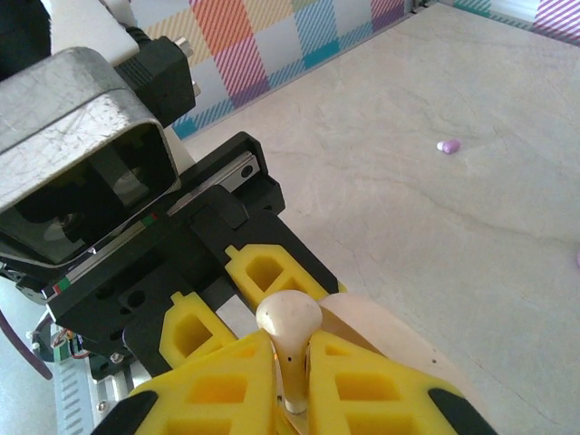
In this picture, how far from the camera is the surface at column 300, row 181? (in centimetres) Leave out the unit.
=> 50.1
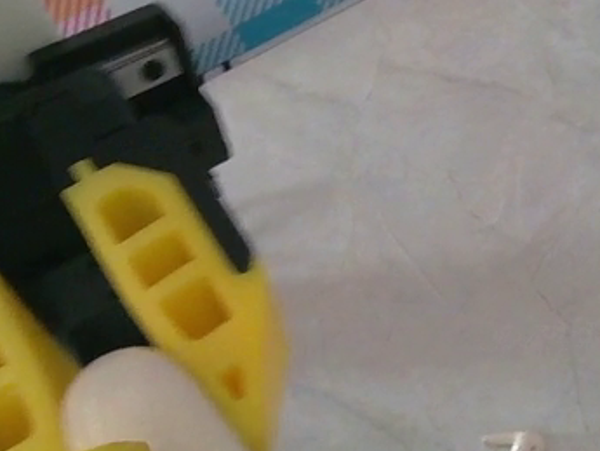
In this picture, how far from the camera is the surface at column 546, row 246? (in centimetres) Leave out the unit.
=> 39.2
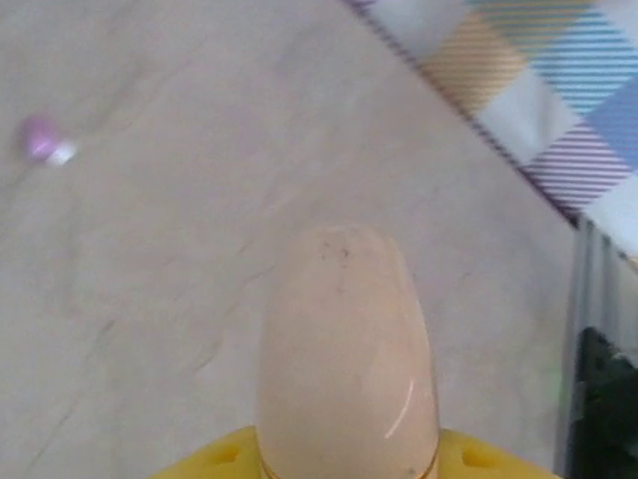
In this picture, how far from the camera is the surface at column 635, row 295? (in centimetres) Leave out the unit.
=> 66.0
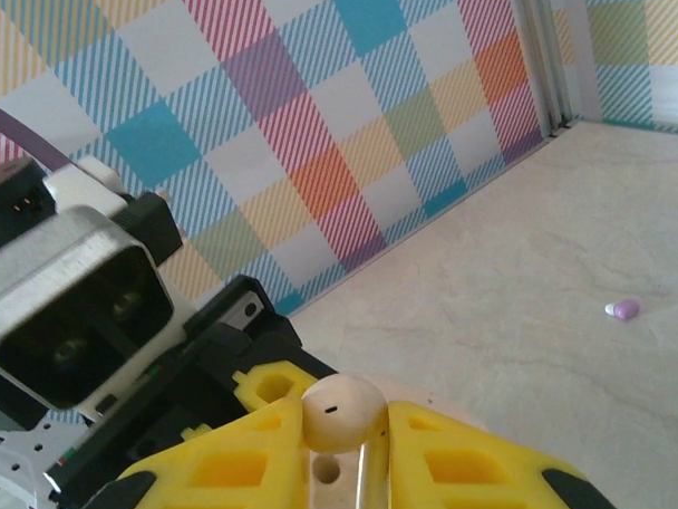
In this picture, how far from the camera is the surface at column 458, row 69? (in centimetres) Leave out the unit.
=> 69.1
